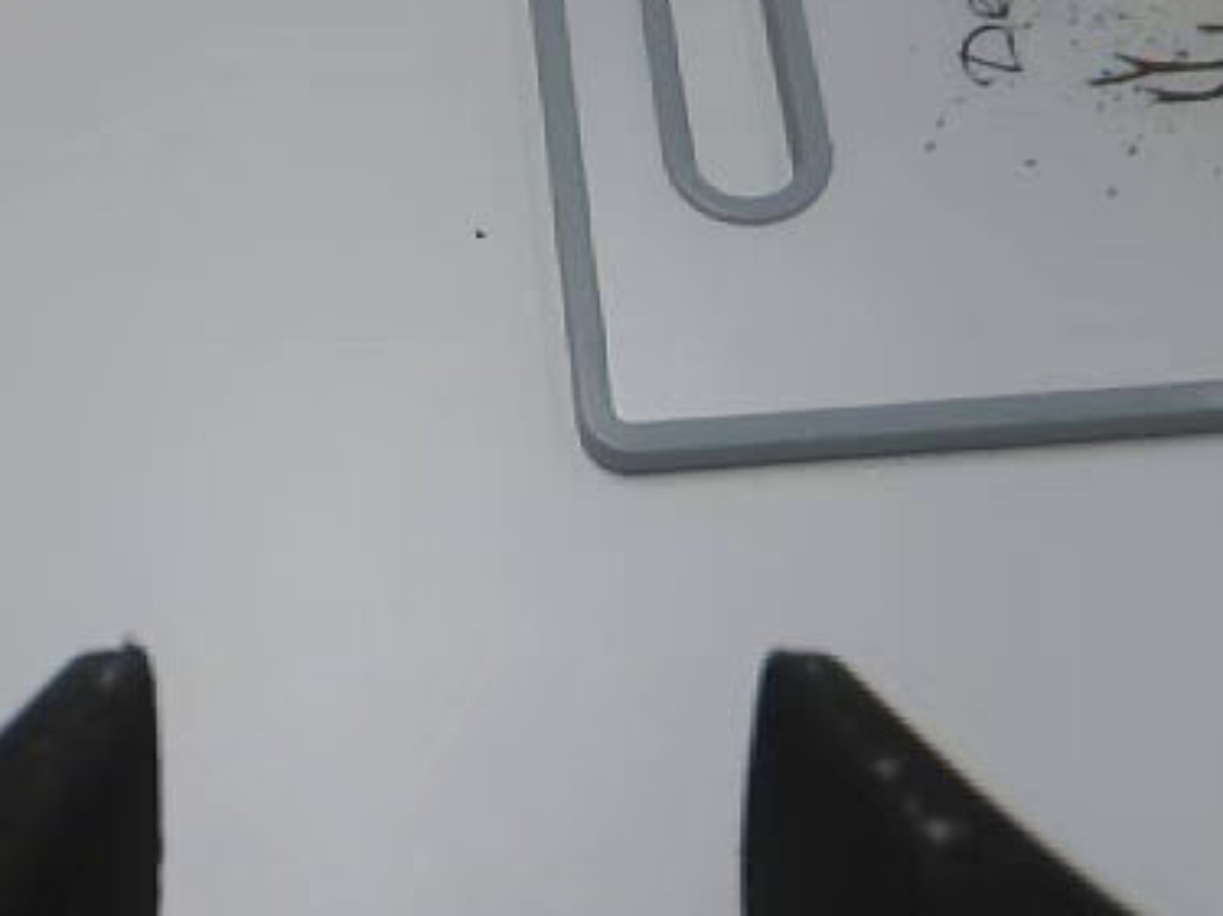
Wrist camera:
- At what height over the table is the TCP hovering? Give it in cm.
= 22.3
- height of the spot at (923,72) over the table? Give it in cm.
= 0.0
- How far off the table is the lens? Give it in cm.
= 34.5
